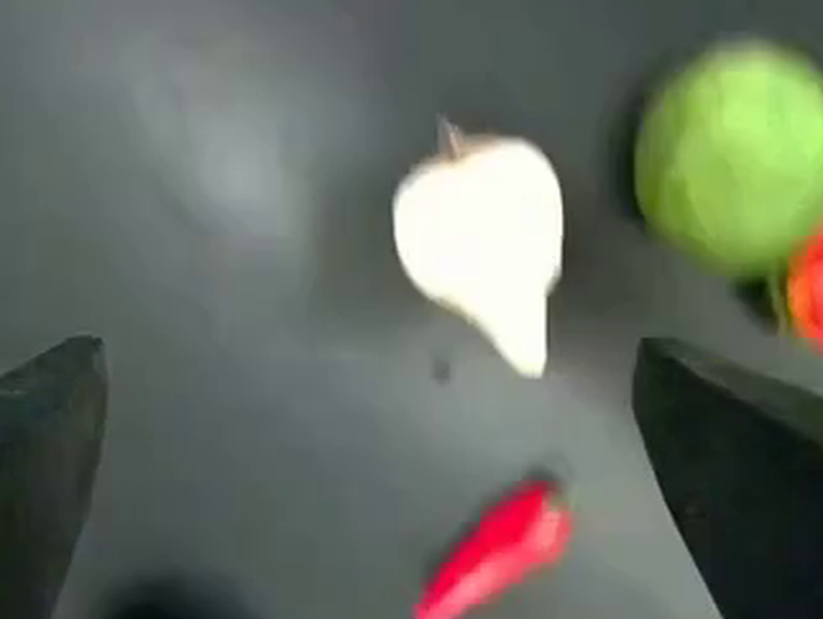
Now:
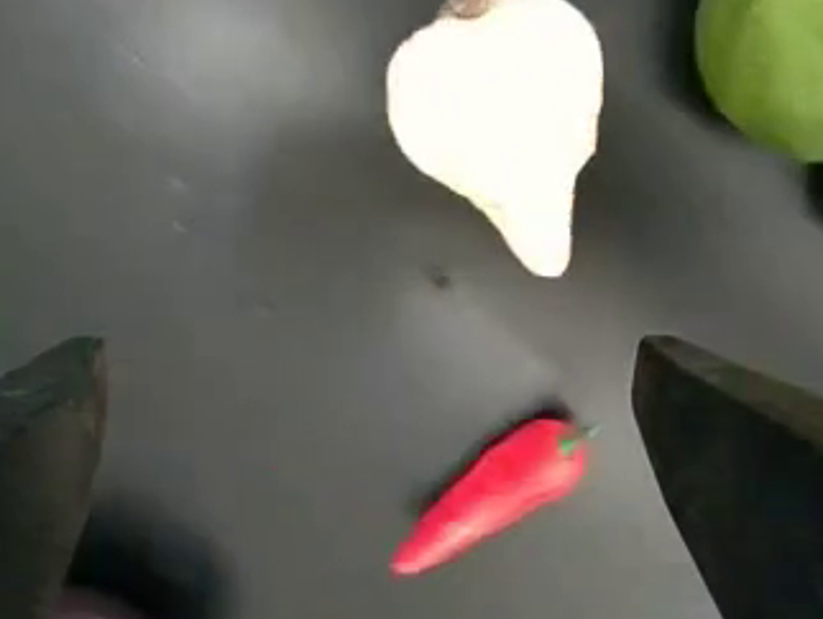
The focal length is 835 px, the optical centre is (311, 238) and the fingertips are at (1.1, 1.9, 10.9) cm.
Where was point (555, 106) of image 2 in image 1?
[525, 233]
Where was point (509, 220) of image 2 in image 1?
[493, 328]
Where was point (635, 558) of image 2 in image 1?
[623, 611]
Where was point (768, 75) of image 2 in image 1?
[689, 207]
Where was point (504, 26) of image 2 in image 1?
[482, 171]
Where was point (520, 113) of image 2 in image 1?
[497, 241]
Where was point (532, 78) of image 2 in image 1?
[506, 212]
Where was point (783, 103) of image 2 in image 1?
[703, 229]
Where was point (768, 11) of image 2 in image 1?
[682, 162]
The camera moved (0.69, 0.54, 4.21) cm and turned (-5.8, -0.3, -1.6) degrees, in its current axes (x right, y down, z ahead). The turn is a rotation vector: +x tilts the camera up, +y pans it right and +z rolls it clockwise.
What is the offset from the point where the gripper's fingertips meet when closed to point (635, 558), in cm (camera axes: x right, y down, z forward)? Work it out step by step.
Match in image 1: (623, 611)
Lens distortion: small
Corrected for the turn = (623, 611) rotated by (5.8, 0.3, 1.6) degrees = (607, 522)
Shift in y = 522 - 558 = -36 px
Pixels from centre = 522 - 238 = 284 px
Depth = (focal length · move down - pixels from centre · move ahead) / shift = (835 · 0.54 - 284 · 4.21) / (-36) = (450.9 - 1195.64) / (-36) = -744.74 / (-36) = 20.7 cm
Right of the camera = (x - centre x) · depth / focal length = (635 - 311) · 20.7 / 835 = 8.0 cm
Down from the camera = (y - centre y) · depth / focal length = (558 - 238) · 20.7 / 835 = 7.9 cm
Offset = (right, down, depth) - fingertips = (8.0, 7.9, 20.7) - (1.1, 1.9, 10.9) = (6.9, 6.0, 9.8) cm
Between the fingers? no
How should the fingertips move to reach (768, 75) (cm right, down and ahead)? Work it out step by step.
Match in image 1: (689, 207)
Lens distortion: small
Corrected for the turn = (689, 207) rotated by (5.8, 0.3, 1.6) degrees = (699, 132)
Shift in x = 699 - 768 = -69 px
Pixels from centre = 699 - 311 = 388 px
Depth = (focal length · move right - pixels from centre · move ahead) / shift = (835 · 0.69 - 388 · 4.21) / (-69) = (576.15 - 1633.48) / (-69) = -1057.33 / (-69) = 15.3 cm
Right of the camera = (x - centre x) · depth / focal length = (768 - 311) · 15.3 / 835 = 8.4 cm
Down from the camera = (y - centre y) · depth / focal length = (75 - 238) · 15.3 / 835 = -3.0 cm
Offset = (right, down, depth) - fingertips = (8.4, -3.0, 15.3) - (1.1, 1.9, 10.9) = (7.3, -4.9, 4.4) cm
Between the fingers? no
